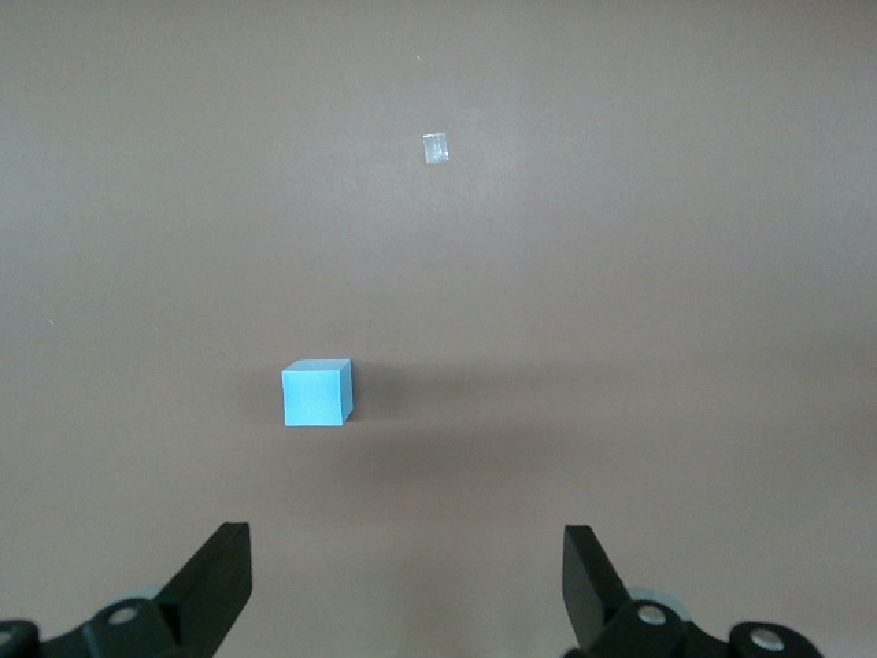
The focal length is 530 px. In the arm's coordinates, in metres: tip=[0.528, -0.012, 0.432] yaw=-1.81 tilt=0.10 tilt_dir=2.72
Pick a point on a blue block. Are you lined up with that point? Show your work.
Blue block: at (318, 384)
Where the gripper would land: (440, 319)
Gap right in the image ≈ -0.124 m
Gap up in the image ≈ -0.055 m
Image right, in the arm's axes = (cos(yaw), sin(yaw)) = (cos(-1.81), sin(-1.81)) = (-0.237, -0.972)
Image up, in the arm's axes = (-sin(yaw), cos(yaw)) = (0.972, -0.237)
Move = gap right × image right + gap up × image up = -0.124 × (-0.237, -0.972) + (-0.055) × (0.972, -0.237) = (-0.024, 0.134) m
Target = tip + move = (0.528, -0.012) + (-0.024, 0.134) = (0.504, 0.122) m
Distance to move = √((-0.024)² + 0.134²) = 0.136 m
Lined up (within 0.02 m)? 0.136 ≥ 0.02, so no
